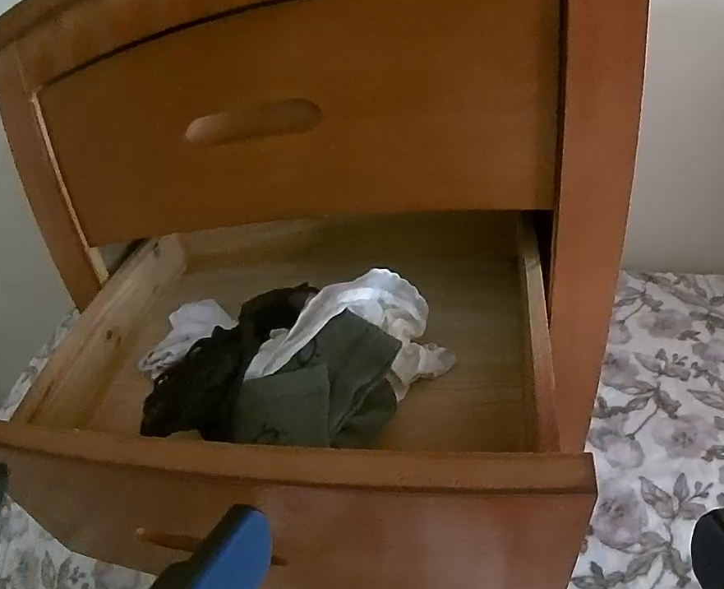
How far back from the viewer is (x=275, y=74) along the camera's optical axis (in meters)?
0.291

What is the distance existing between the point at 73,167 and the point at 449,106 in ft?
0.977

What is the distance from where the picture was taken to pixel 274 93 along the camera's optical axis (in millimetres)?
298

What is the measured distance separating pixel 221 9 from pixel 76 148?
0.168 metres

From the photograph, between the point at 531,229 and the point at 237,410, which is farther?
the point at 531,229

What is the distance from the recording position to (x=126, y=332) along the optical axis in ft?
1.413

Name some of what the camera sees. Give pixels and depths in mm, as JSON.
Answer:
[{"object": "wooden nightstand", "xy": [598, 110], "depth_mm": 252}, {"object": "underwear", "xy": [300, 362], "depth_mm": 315}]

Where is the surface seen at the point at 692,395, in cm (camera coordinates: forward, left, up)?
(46.9, -36.7, -10.7)

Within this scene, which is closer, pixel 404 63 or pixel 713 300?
pixel 404 63

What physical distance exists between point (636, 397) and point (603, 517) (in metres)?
0.159

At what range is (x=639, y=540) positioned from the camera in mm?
358

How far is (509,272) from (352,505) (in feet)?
0.965

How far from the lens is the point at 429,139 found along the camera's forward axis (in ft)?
0.972

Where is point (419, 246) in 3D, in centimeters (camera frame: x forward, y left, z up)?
(46.5, -5.2, 4.4)

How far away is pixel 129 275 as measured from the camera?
0.437 metres

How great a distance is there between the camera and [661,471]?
40.6 cm

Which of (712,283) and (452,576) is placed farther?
(712,283)

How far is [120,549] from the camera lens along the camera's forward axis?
285 millimetres
